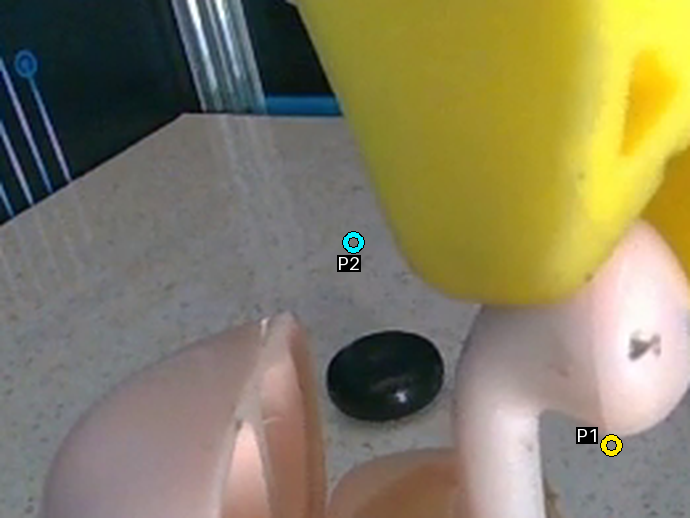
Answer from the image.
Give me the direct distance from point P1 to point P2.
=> 23.3 centimetres.
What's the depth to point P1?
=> 37.5 centimetres.
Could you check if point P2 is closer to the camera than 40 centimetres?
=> No.
